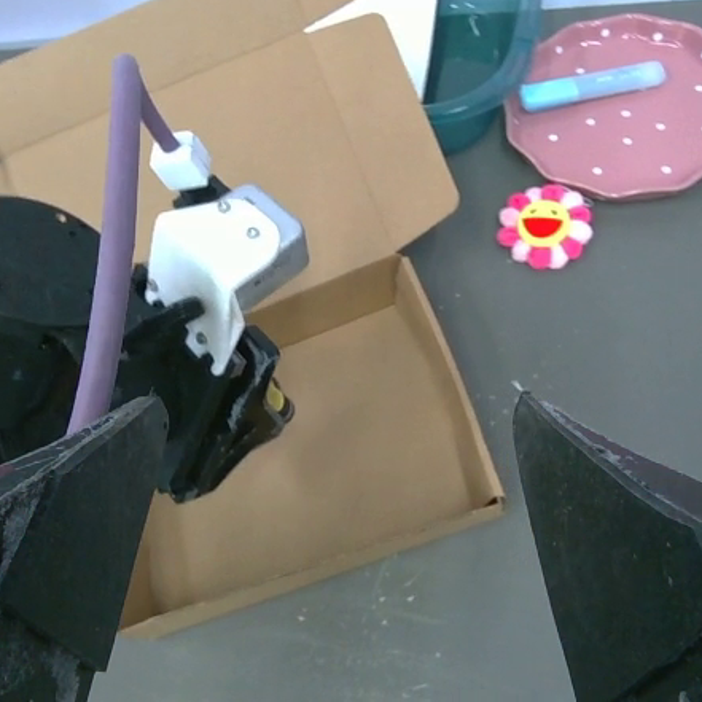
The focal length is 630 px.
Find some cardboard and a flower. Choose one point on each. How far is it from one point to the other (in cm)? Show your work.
Cardboard: pixel (379, 470), depth ~ 44.7 cm
Flower: pixel (546, 231), depth ~ 48.3 cm
Difference in the image plane ~ 22.0 cm
Depth difference = 48.3 - 44.7 = 3.6 cm
Total distance = sqrt(difference in the image plane**2 + depth difference**2) = sqrt(22.0**2 + 3.6**2) = 22.3 cm
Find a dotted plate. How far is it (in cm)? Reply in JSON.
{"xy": [648, 144], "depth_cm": 50.6}
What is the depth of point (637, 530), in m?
0.088
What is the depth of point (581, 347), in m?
0.455
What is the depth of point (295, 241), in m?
0.255
